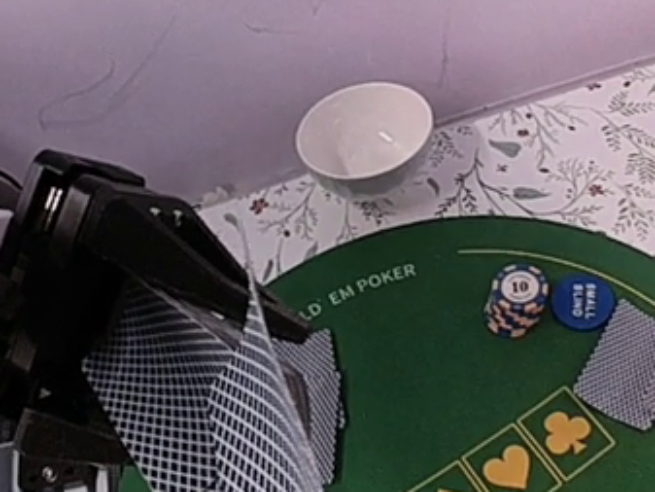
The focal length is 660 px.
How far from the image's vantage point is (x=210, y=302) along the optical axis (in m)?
0.207

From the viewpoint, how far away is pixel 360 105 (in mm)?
584

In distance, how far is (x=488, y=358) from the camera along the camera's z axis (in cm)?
46.1

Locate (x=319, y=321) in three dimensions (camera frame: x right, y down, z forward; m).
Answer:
(-0.006, 0.059, 0.515)

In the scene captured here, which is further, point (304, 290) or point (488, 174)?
point (488, 174)

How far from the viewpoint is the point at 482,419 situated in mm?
433

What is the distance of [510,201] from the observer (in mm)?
548

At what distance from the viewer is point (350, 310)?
0.515 meters

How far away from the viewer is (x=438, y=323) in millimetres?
490

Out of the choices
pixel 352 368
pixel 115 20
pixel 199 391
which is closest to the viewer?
pixel 199 391

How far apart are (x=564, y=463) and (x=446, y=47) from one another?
0.410m

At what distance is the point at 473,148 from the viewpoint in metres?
0.596

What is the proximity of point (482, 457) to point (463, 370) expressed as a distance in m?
0.068

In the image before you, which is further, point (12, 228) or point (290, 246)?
point (290, 246)

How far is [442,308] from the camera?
0.496 meters

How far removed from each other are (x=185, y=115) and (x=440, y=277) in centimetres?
29.3

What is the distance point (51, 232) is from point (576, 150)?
0.489 m

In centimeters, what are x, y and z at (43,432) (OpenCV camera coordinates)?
(-9.3, 6.3, 20.0)

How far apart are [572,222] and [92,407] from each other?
0.420 m

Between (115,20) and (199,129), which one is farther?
(199,129)

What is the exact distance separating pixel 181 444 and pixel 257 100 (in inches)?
19.28

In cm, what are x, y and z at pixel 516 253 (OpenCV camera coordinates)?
(14.9, 0.7, 51.1)

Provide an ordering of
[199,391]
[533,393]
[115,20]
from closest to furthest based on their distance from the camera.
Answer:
[199,391], [533,393], [115,20]
